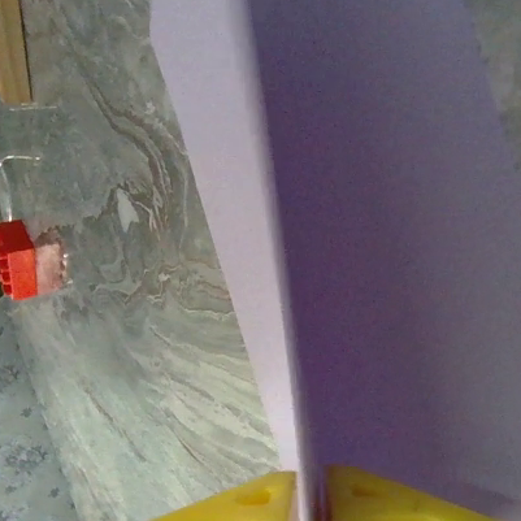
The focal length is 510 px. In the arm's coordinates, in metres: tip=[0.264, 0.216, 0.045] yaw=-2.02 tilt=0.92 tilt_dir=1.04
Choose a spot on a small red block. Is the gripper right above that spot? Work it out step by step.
Small red block: pixel (9, 259)
Going straight down, the gripper lands at: (393, 446)
Error right in the image ~ -0.378 m
Error up in the image ~ -0.040 m (as if seen from straight overhead; perspective puts the point's pixel above the landing spot)
Image right, in the arm's axes = (cos(yaw), sin(yaw)) = (cos(-2.02), sin(-2.02)) = (-0.434, -0.901)
Image up, in the arm's axes = (-sin(yaw), cos(yaw)) = (0.901, -0.434)
Move = error right * image right + error up * image up = -0.378 * (-0.434, -0.901) + (-0.040) * (0.901, -0.434) = (0.128, 0.358) m
New position = tip + move = (0.264, 0.216) + (0.128, 0.358) = (0.392, 0.574) m
Distance to move = sqrt(0.128**2 + 0.358**2) = 0.380 m
Lined up (within 0.02 m)? 0.380 >= 0.02, so no
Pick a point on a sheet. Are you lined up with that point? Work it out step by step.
Sheet: pixel (396, 248)
Going straight down, the gripper lands at: (393, 446)
Error right in the image ~ -0.005 m
Error up in the image ~ 0.041 m
Image right, in the arm's axes = (cos(yaw), sin(yaw)) = (cos(-2.02), sin(-2.02)) = (-0.434, -0.901)
Image up, in the arm's axes = (-sin(yaw), cos(yaw)) = (0.901, -0.434)
Move = error right * image right + error up * image up = -0.005 * (-0.434, -0.901) + 0.041 * (0.901, -0.434) = (0.039, -0.013) m
New position = tip + move = (0.264, 0.216) + (0.039, -0.013) = (0.303, 0.203) m
Distance to move = sqrt(0.039**2 + (-0.013)**2) = 0.041 m
Lined up (within 0.02 m)? 0.041 >= 0.02, so no
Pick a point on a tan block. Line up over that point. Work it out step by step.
Tan block: pixel (4, 40)
Going straight down, the gripper lands at: (393, 446)
Error right in the image ~ -0.263 m
Error up in the image ~ 0.101 m
Image right, in the arm's axes = (cos(yaw), sin(yaw)) = (cos(-2.02), sin(-2.02)) = (-0.434, -0.901)
Image up, in the arm's axes = (-sin(yaw), cos(yaw)) = (0.901, -0.434)
Move = error right * image right + error up * image up = -0.263 * (-0.434, -0.901) + 0.101 * (0.901, -0.434) = (0.205, 0.193) m
New position = tip + move = (0.264, 0.216) + (0.205, 0.193) = (0.469, 0.409) m
Distance to move = sqrt(0.205**2 + 0.193**2) = 0.282 m
Lined up already (within 0.02 m)? 0.282 >= 0.02, so no
